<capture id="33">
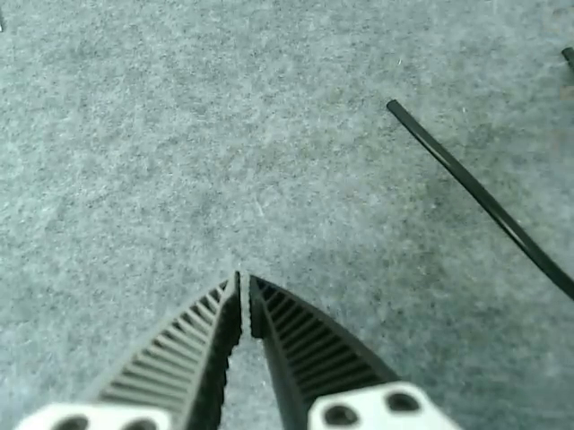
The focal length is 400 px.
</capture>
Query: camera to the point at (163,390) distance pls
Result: About 0.079 metres from the camera.
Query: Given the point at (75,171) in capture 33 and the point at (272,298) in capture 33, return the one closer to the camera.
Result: The point at (272,298) in capture 33 sits closer.
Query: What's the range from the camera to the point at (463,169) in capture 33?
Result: Estimated at 0.179 metres.
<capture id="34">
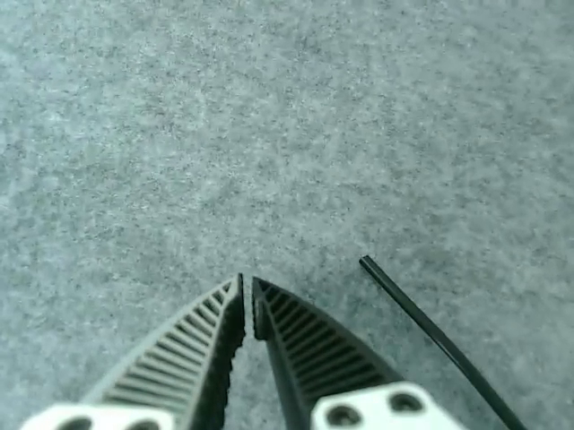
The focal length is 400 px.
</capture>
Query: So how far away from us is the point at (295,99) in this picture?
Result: Roughly 0.213 metres.
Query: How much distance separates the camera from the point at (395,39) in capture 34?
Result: Looks like 0.231 metres.
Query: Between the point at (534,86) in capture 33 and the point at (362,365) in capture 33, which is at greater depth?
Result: The point at (534,86) in capture 33 sits farther back.
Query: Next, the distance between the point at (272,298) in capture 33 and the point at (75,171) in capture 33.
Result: Approximately 0.147 metres.
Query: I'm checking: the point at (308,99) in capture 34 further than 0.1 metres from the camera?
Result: yes
